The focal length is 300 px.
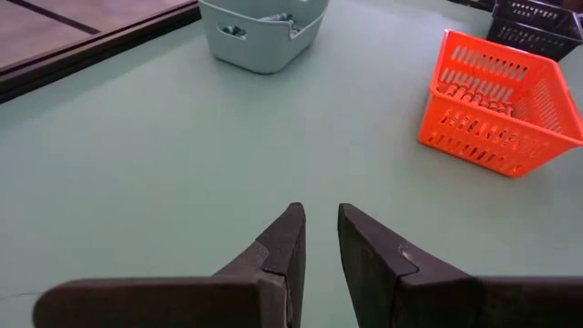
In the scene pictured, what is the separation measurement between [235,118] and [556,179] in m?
0.31

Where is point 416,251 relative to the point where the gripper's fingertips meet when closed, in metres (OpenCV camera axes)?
(0.018, 0.001, -0.041)

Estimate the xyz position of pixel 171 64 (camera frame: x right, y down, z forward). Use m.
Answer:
(-0.136, -0.114, 0.325)

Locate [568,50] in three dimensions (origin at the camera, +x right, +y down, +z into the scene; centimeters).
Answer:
(36.1, -15.3, 38.5)

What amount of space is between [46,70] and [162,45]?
0.12 meters

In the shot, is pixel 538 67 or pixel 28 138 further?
pixel 538 67

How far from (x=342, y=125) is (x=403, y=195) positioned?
0.301 feet

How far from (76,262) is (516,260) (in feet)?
0.98

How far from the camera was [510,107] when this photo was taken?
329mm

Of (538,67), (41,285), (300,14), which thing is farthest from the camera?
(300,14)

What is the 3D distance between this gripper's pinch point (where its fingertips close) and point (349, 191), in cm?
13.2

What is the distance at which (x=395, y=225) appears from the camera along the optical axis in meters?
0.22

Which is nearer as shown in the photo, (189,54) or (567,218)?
(567,218)

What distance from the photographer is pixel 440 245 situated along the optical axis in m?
0.21

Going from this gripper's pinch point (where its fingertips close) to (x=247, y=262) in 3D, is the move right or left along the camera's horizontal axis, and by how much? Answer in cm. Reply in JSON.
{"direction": "left", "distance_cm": 2.0}

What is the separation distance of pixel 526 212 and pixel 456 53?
0.19 meters

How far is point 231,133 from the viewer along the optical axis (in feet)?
0.87

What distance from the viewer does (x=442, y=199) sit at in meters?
0.24

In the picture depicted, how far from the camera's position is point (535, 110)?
0.29 meters

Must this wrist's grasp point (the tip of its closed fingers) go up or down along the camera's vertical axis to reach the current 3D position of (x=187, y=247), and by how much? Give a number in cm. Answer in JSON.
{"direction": "down", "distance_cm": 3.5}

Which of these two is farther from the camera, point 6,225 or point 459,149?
point 459,149

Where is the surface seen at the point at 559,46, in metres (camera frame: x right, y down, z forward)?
(0.351, -0.158, 0.386)

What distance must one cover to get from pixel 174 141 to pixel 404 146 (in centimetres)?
20.8

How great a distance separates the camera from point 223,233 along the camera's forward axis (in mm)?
204

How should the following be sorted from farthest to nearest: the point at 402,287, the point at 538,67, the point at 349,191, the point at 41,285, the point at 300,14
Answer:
the point at 300,14 → the point at 538,67 → the point at 349,191 → the point at 41,285 → the point at 402,287

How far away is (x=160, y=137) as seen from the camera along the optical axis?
25.5cm

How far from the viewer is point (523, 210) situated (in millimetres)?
242
